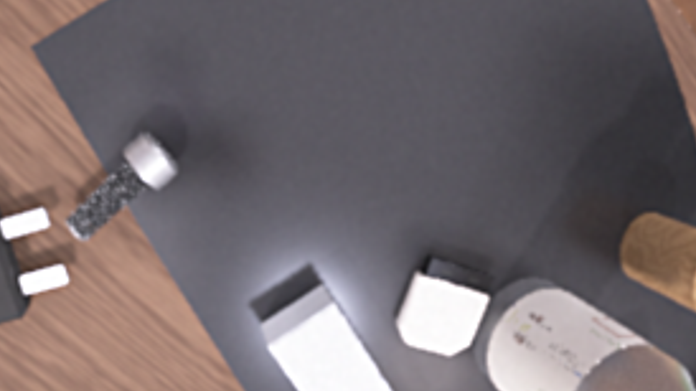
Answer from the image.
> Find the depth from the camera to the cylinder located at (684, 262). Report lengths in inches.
About 10.0 in.
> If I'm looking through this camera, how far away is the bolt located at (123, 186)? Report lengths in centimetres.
Maybe 22.2 cm.
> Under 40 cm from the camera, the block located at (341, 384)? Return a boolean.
true
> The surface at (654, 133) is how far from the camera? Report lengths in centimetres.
Approximately 28.9 cm.
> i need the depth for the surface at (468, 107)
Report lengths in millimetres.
The surface at (468, 107) sits about 263 mm away.
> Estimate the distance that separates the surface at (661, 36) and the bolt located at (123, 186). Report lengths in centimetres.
Roughly 23.8 cm.
